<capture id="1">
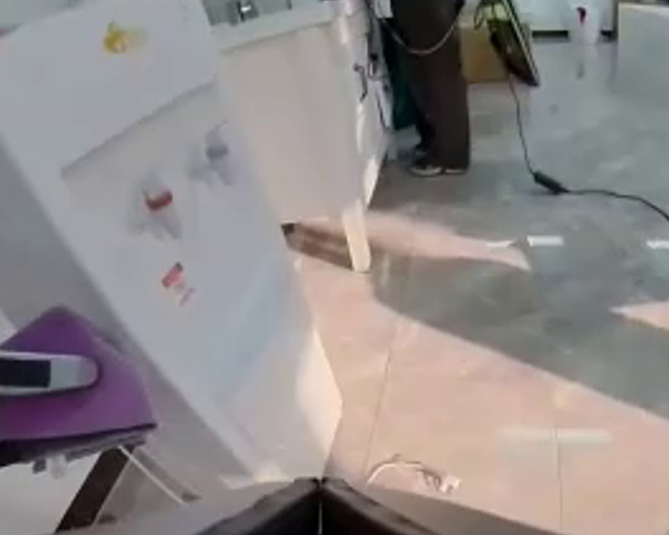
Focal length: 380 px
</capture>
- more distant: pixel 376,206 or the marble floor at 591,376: pixel 376,206
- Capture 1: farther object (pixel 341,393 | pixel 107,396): pixel 341,393
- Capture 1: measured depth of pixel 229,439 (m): 0.441
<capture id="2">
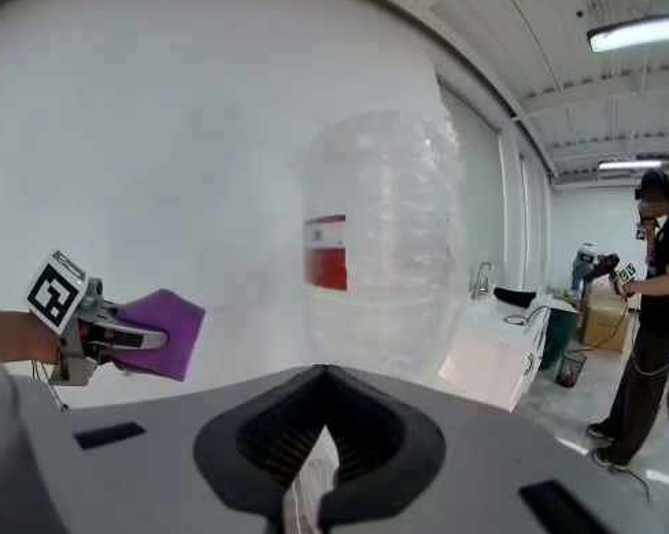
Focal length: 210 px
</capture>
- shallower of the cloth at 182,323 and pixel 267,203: cloth at 182,323
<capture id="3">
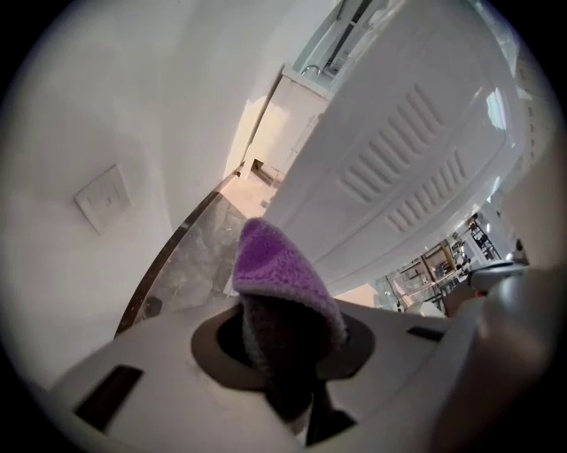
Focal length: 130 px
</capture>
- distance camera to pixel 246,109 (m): 0.461
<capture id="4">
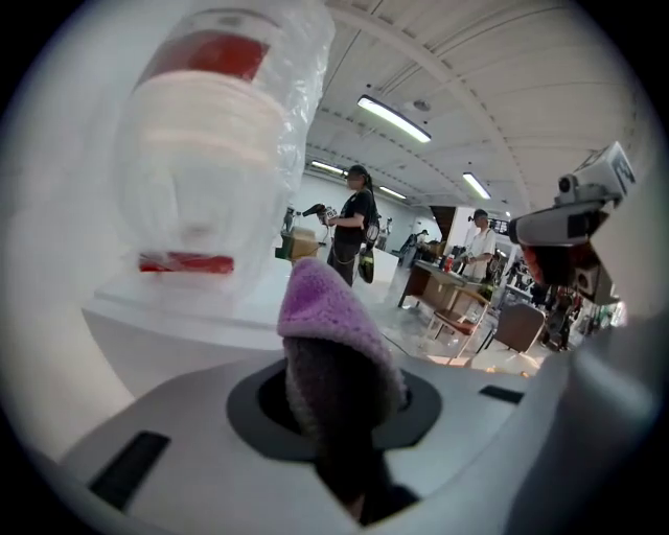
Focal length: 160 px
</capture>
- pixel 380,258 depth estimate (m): 3.047
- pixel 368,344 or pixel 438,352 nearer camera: pixel 368,344
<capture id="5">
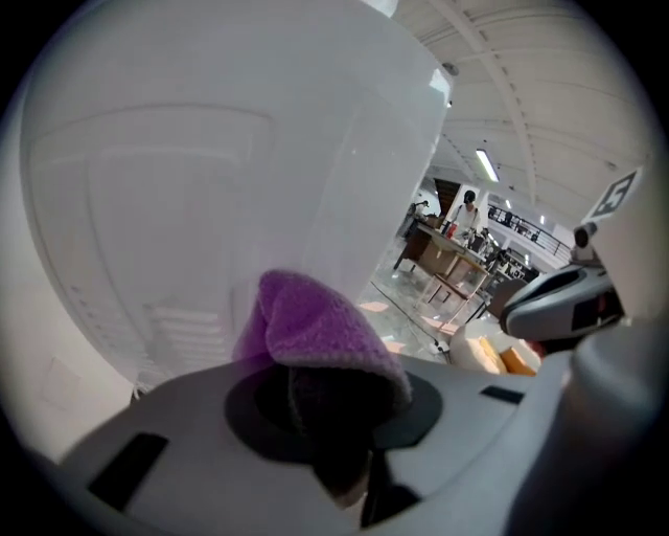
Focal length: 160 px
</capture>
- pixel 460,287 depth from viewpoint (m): 1.226
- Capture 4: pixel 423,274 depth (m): 2.060
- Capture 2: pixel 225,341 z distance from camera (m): 0.591
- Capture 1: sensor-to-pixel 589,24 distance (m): 3.447
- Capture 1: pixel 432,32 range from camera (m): 1.283
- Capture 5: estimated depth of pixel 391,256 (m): 2.729
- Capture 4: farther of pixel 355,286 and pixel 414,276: pixel 355,286
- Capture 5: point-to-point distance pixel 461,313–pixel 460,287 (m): 0.862
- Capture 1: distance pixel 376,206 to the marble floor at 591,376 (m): 1.010
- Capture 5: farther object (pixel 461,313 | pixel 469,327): pixel 461,313
